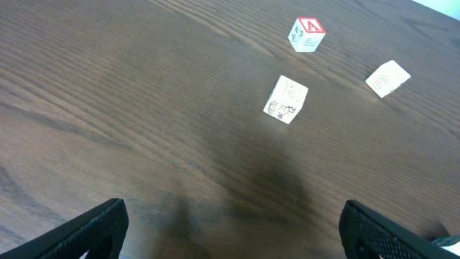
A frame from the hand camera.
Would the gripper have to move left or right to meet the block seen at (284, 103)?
Right
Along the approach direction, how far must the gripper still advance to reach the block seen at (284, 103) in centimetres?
13.7 cm
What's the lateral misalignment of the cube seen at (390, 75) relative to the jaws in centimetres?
19.2 cm right
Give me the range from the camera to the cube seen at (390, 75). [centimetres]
27.9 cm
